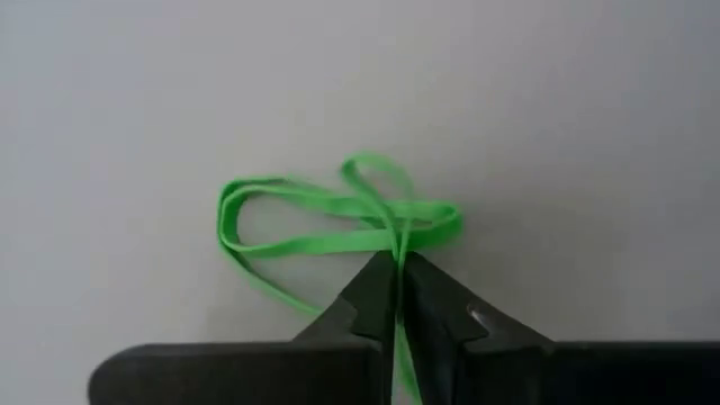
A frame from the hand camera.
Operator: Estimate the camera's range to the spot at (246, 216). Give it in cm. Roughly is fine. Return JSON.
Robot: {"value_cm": 13}
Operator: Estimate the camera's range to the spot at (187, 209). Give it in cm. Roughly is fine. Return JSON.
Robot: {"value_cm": 13}
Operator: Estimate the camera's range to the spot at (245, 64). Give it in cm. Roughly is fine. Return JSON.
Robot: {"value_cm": 13}
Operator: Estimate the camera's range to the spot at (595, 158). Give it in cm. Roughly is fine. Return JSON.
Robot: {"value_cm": 12}
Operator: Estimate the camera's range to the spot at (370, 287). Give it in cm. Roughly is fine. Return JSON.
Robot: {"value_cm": 8}
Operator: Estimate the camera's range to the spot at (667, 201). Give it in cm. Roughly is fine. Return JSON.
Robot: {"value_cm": 12}
